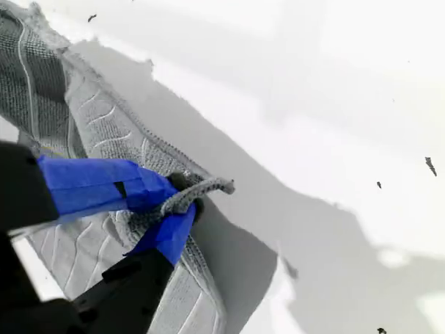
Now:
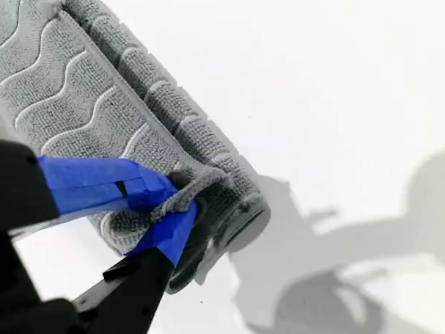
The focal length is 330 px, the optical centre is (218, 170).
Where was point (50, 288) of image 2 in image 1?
out of view
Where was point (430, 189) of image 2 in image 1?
out of view
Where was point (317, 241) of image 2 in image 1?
out of view
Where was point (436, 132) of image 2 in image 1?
out of view
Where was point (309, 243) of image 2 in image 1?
out of view
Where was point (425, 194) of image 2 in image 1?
out of view
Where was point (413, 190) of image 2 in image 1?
out of view
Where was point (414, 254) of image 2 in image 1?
out of view
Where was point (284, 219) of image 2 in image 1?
out of view
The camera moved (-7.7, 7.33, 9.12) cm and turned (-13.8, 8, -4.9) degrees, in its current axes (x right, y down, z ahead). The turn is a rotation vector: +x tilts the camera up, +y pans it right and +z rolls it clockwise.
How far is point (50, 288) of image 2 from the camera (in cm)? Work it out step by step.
Match in image 1: out of view, so can't triangulate
Depth ≈ 29.7 cm
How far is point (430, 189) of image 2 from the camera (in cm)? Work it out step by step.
Match in image 1: out of view, so can't triangulate
Depth ≈ 13.9 cm
